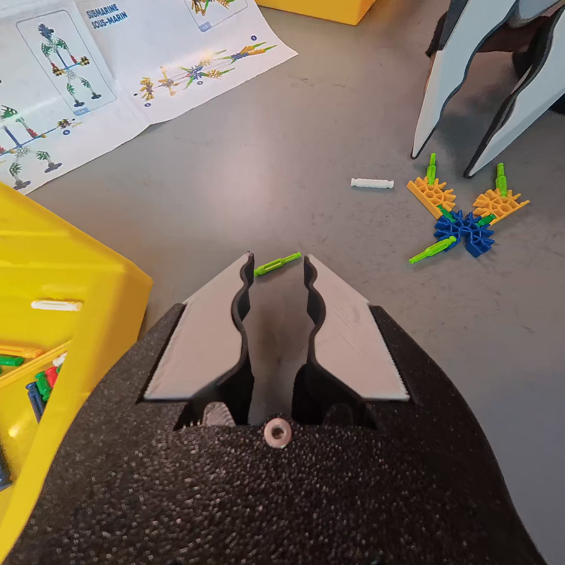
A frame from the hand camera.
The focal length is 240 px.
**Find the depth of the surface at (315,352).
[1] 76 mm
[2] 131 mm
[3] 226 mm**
1

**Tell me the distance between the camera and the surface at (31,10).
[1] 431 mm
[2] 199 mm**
2

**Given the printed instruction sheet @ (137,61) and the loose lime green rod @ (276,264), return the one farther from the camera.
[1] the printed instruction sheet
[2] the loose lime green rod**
1

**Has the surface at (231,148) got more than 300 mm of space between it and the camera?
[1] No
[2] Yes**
1

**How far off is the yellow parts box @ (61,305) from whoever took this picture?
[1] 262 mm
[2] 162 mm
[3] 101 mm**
2

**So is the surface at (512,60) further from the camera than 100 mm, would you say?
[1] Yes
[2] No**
1

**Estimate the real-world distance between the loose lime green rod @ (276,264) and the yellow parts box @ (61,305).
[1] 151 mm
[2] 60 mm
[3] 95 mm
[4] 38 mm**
1

